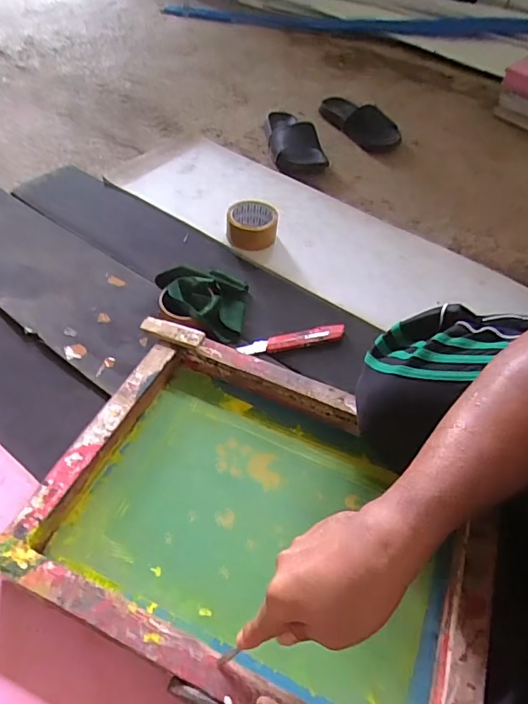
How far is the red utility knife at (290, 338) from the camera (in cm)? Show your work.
Opposite edges: (238, 352), (344, 330)
Physical size across the line of sight ~ 16.6 cm
Size in pixels = sqrt((344 - 238)**2 + (352 - 330)**2) = 108 px
Focal length ~ 480 px
Depth = focal length * physical size / size in pixels = 480 * 16.6 / 108 = 73.8 cm
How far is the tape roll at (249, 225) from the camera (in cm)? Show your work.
Opposite edges: (226, 225), (277, 225)
Physical size across the line of sight ~ 9.6 cm
Size in pixels = 277 - 226 = 51 px
Depth = focal length * physical size / size in pixels = 480 * 9.6 / 51 = 90.4 cm
